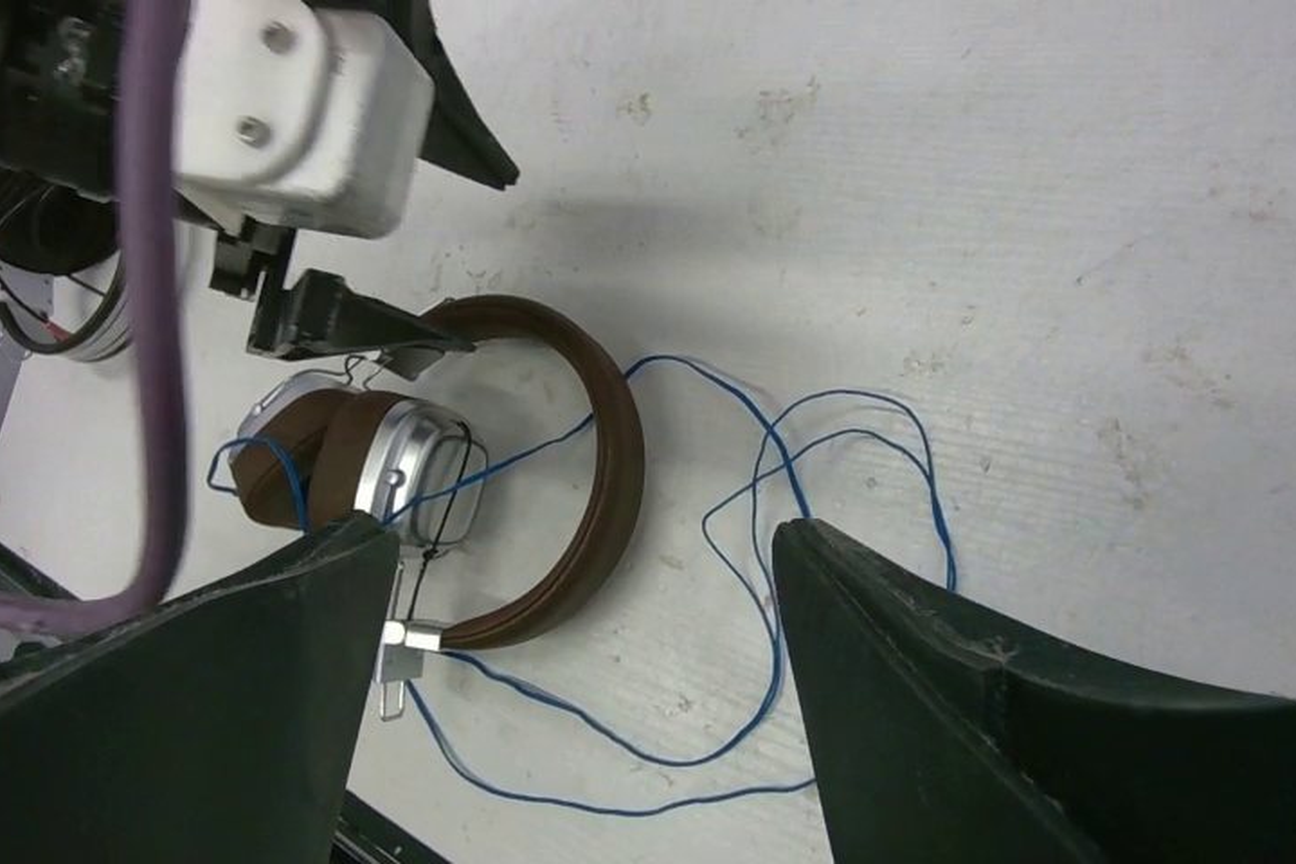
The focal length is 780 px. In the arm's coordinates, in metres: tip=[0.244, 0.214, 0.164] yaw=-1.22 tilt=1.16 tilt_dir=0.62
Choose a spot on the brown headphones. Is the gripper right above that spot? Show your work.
Brown headphones: pixel (328, 427)
Where the gripper would land: (813, 561)
Error right in the picture: about -0.186 m
Error up in the picture: about 0.059 m
Picture right, in the arm's axes = (cos(yaw), sin(yaw)) = (cos(-1.22), sin(-1.22)) = (0.344, -0.939)
Picture up, in the arm's axes = (-sin(yaw), cos(yaw)) = (0.939, 0.344)
Move = error right * picture right + error up * picture up = -0.186 * (0.344, -0.939) + 0.059 * (0.939, 0.344) = (-0.009, 0.195) m
Goal = tip + move = (0.244, 0.214) + (-0.009, 0.195) = (0.235, 0.409) m
Length of the move = sqrt((-0.009)^2 + 0.195^2) = 0.195 m
Lined up (within 0.02 m)? 0.195 >= 0.02, so no
